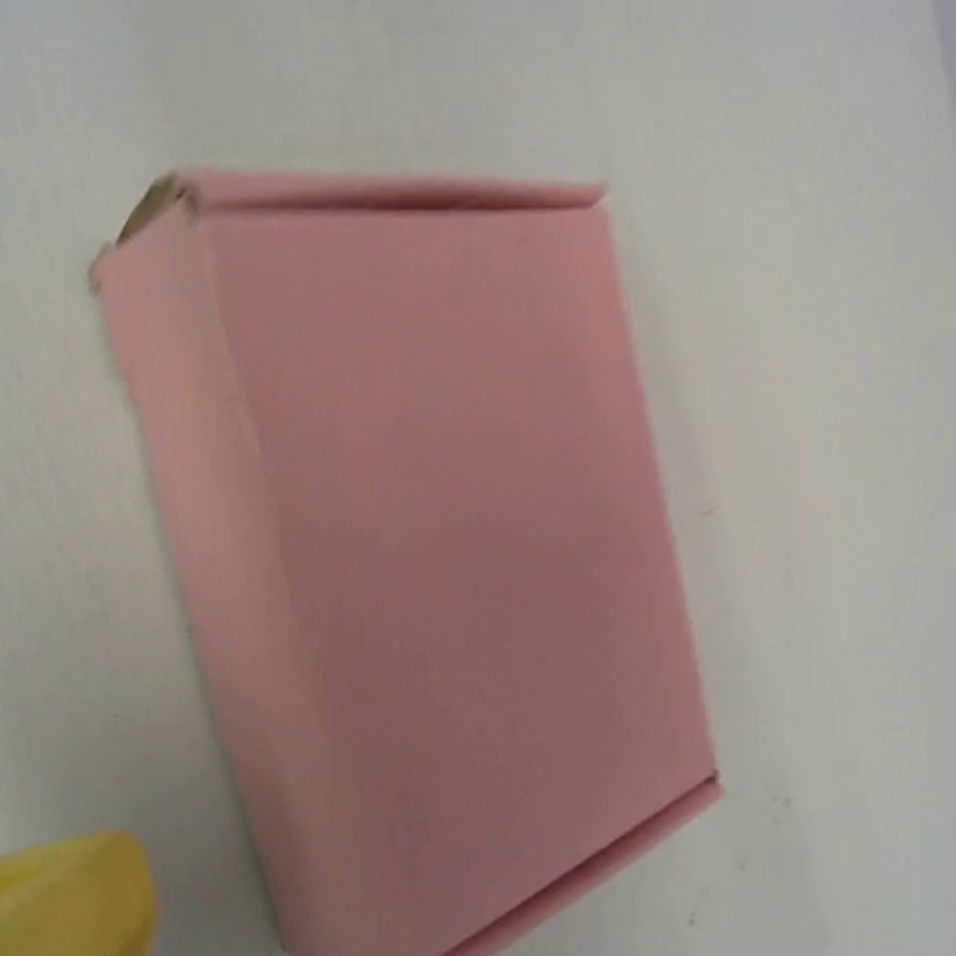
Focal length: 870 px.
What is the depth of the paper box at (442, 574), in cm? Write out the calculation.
Real size ≈ 14.8 cm
Edge pixels: (330, 177), (540, 920)
Apparent size = √((540 - 330)² + (920 - 177)²) = 772 px
Distance from the camera = focal length × real size / apparent size = 870 × 14.8 / 772 = 16.7 cm
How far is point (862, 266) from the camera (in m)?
0.359
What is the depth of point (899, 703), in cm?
36.4
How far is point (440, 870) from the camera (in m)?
0.158
